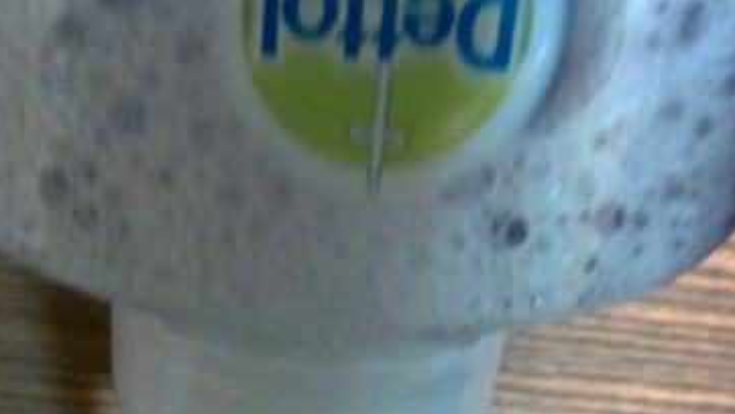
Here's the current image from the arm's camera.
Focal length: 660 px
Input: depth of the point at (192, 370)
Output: 7.3 cm
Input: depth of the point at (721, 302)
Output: 10.8 cm
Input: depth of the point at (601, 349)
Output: 10.7 cm
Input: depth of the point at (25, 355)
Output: 9.4 cm
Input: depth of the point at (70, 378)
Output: 9.6 cm
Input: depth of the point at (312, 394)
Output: 7.2 cm
